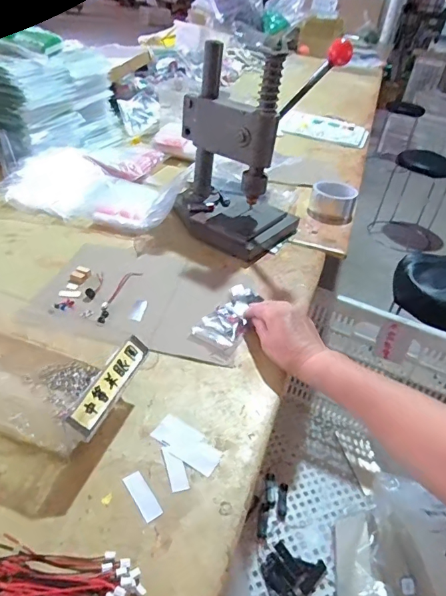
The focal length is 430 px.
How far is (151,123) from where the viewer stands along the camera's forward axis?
50.00 inches

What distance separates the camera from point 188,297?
0.631 m

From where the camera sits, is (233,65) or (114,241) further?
(233,65)

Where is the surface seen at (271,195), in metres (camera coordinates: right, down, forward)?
(0.100, -0.212, 0.888)

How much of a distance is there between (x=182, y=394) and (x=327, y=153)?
3.307 feet

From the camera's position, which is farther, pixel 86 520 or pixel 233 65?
pixel 233 65

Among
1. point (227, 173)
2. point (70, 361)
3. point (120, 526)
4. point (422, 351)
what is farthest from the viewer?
point (227, 173)

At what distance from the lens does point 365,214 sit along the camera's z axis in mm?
2614

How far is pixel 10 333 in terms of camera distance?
51.6 cm

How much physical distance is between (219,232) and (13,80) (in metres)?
0.513

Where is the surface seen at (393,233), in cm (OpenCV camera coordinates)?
(103.8, -39.2, 261.9)

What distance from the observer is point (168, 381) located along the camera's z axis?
1.630ft

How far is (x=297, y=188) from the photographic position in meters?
0.997

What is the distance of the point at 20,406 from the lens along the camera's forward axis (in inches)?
17.46

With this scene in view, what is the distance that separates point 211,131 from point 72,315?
0.389 metres

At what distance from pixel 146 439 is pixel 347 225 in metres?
0.634

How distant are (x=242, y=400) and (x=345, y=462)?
0.537m

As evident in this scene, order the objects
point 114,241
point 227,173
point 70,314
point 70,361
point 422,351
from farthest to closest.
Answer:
point 227,173 > point 422,351 > point 114,241 > point 70,314 > point 70,361

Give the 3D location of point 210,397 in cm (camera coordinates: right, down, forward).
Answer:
(-1.5, 11.2, 48.5)

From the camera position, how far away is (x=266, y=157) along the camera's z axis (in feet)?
2.354

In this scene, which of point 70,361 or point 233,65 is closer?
point 70,361

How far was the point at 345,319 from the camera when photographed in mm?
866

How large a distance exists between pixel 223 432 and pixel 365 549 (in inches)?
17.68
